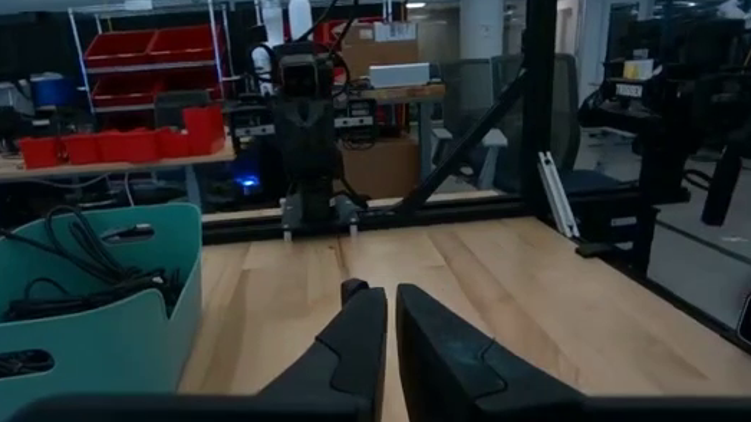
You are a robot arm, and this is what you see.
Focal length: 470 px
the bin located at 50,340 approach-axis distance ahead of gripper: 0.148 m
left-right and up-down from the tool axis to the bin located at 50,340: Left 0.200 m; down 0.108 m
